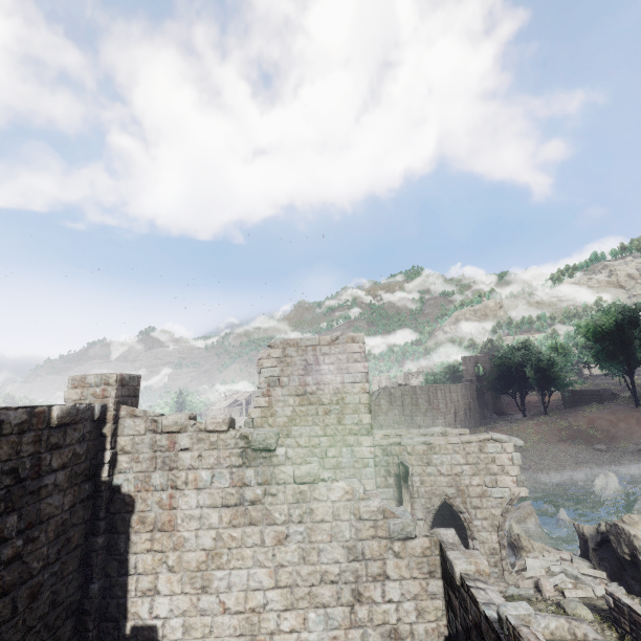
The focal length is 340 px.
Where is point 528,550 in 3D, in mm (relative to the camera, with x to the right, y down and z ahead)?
(9671, 10750, 15394)

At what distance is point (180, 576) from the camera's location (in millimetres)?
8370

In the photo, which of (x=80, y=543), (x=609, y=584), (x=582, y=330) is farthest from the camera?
(x=582, y=330)

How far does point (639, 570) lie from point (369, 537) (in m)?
9.95

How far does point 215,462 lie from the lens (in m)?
9.01

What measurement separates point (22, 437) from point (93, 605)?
4708mm

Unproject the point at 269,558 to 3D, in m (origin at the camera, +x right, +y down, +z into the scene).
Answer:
(-1.28, 6.06, 8.47)

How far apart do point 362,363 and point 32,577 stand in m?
11.0

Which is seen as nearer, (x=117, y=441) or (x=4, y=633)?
(x=4, y=633)

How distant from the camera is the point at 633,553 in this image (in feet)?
35.5

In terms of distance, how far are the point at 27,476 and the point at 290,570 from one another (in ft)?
20.4

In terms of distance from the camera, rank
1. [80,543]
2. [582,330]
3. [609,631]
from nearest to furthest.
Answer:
[80,543]
[609,631]
[582,330]

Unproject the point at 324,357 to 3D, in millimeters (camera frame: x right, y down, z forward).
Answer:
(170, 1662, 14390)

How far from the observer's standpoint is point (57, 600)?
23.9 ft

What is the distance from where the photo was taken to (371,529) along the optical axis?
8685 mm

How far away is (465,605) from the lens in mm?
7088

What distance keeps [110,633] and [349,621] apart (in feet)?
18.9

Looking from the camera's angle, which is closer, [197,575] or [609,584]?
[197,575]

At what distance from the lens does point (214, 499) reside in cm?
879

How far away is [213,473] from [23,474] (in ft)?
12.8

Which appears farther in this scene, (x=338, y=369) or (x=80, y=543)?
(x=338, y=369)

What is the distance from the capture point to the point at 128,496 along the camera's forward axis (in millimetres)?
8805

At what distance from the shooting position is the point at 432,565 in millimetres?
8535
